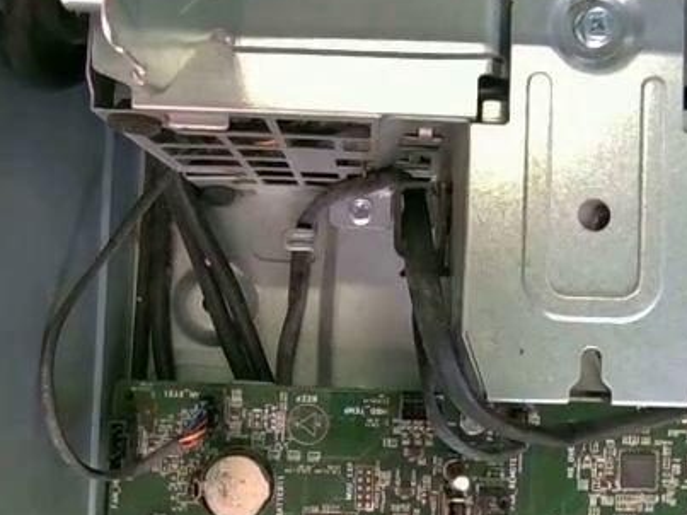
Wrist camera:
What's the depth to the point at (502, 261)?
12.6 centimeters
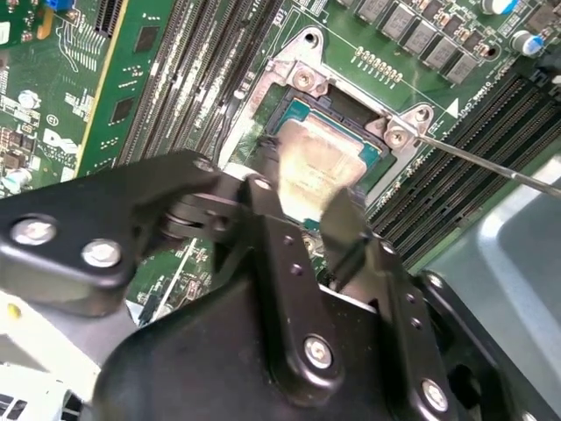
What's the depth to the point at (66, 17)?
13.2 centimeters
